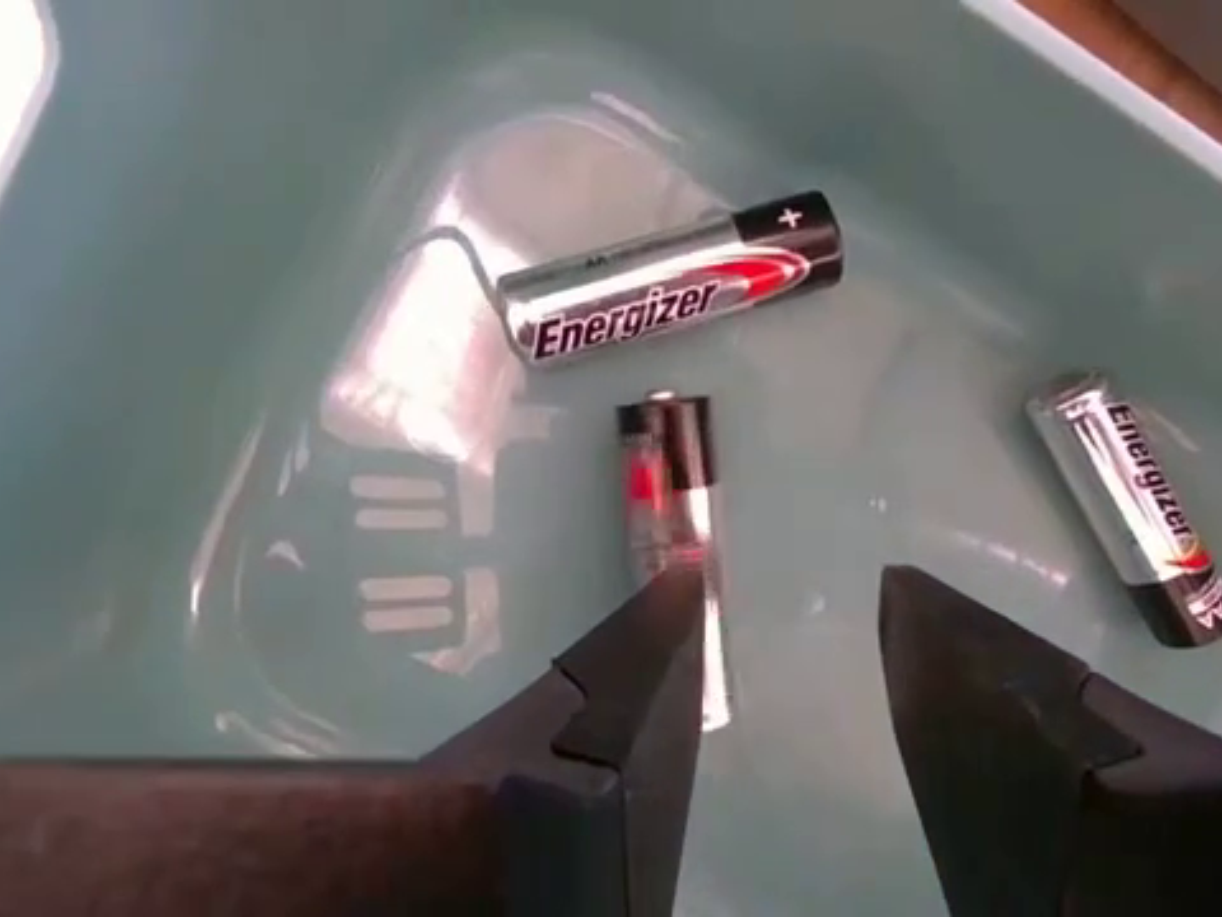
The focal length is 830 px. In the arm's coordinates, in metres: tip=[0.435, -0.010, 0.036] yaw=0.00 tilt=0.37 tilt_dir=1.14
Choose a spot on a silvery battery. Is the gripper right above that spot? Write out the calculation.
Silvery battery: at (670, 485)
Where the gripper would land: (751, 582)
Offset right in the image: about -0.014 m
Offset up in the image: about 0.017 m
Image right, in the arm's axes = (cos(yaw), sin(yaw)) = (cos(0.00), sin(0.00)) = (1.000, 0.000)
Image up, in the arm's axes = (-sin(yaw), cos(yaw)) = (0.000, 1.000)
Move = offset right * image right + offset up * image up = -0.014 * (1.000, 0.000) + 0.017 * (0.000, 1.000) = (-0.014, 0.017) m
Target = tip + move = (0.435, -0.010) + (-0.014, 0.017) = (0.421, 0.007) m
Length of the move = sqrt((-0.014)^2 + 0.017^2) = 0.022 m
Lined up (within 0.02 m)? 0.022 >= 0.02, so no
